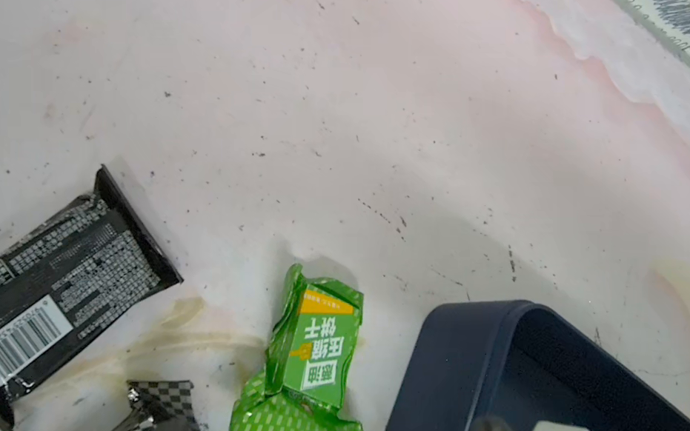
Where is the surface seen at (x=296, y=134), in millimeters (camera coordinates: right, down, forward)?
(-26, -40, 252)

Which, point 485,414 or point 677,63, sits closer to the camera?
point 485,414

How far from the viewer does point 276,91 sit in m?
0.251

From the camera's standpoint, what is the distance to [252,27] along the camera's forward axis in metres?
0.250

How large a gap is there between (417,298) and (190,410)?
0.133m

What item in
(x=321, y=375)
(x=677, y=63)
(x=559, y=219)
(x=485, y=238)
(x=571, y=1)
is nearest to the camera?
(x=321, y=375)

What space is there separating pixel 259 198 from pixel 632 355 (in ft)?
0.905

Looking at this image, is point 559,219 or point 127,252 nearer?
point 127,252

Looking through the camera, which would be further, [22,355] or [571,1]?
[571,1]

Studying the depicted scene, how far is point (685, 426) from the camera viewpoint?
0.283 meters

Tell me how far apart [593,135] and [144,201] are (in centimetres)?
31.9

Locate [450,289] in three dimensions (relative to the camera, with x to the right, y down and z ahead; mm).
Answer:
(58, 37, 284)

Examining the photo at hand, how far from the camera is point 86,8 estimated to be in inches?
8.31

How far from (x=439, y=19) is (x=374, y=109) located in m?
0.086

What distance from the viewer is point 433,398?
0.773ft

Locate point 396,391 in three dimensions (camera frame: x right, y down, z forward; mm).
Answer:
(25, 80, 257)

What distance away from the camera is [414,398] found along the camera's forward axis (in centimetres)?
24.6

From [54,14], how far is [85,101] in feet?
0.127

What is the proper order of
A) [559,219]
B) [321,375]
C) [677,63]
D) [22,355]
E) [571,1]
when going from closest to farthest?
[22,355]
[321,375]
[559,219]
[571,1]
[677,63]

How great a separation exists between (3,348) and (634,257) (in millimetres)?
381

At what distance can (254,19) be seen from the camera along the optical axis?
25.1 cm

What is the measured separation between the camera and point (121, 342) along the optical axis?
200 mm

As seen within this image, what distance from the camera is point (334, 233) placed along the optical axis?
254 millimetres
